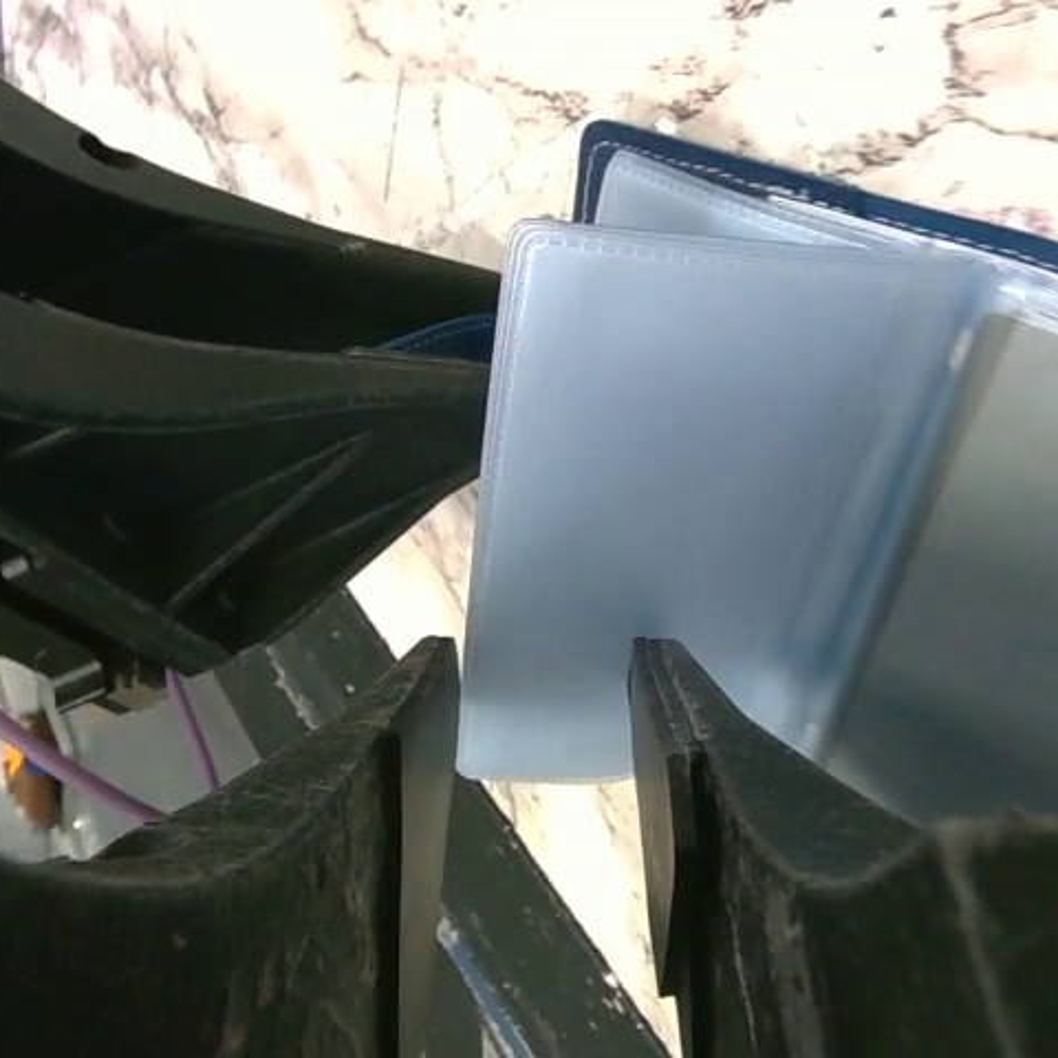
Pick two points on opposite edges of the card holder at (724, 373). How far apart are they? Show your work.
Actual size ≈ 6.2 cm
Edges: (482, 494), (892, 534)
Size in pixels = √((892 - 482)² + (534 - 494)²) = 412 px
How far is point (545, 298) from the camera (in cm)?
12.2
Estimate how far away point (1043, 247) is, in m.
0.125
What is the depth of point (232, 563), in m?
0.179
